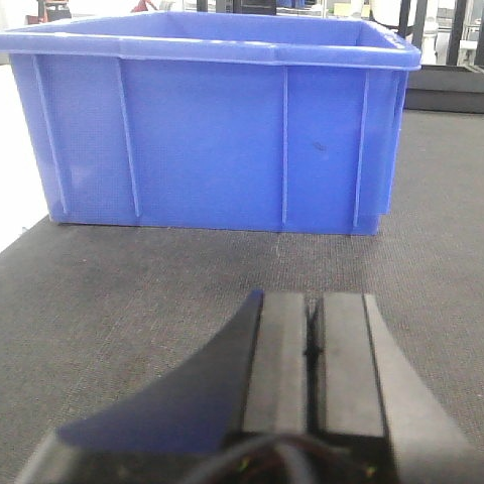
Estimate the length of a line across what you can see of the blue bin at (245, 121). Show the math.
Physical size: about 31.8 cm
Opposite edges: (24, 113), (401, 128)
Size in the image = sqrt((401 - 24)^2 + (128 - 113)^2) = 377 px
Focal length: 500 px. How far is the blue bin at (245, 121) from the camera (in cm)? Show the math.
Distance = focal length * physical size / size in the image = 500 * 31.8 / 377 = 42.2 cm
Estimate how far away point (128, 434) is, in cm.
6.2
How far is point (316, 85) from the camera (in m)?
0.411
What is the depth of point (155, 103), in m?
0.415
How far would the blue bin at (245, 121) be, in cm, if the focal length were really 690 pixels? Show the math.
Distance = focal length * physical size / size in the image = 690 * 31.8 / 377 = 58.2 cm
